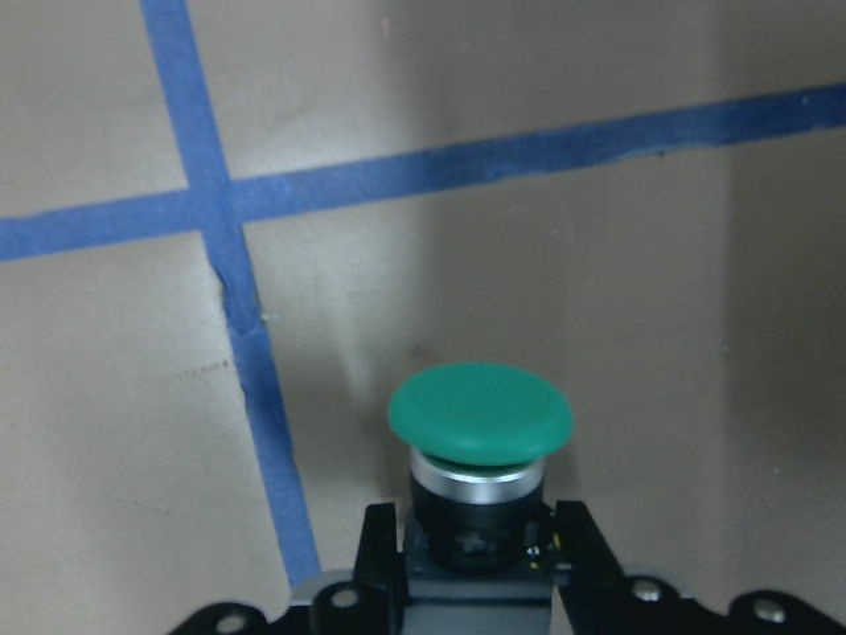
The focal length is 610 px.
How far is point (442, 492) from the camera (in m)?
0.126
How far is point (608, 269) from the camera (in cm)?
15.5
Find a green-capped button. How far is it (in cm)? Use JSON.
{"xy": [471, 413], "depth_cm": 12.8}
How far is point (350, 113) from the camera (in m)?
0.142
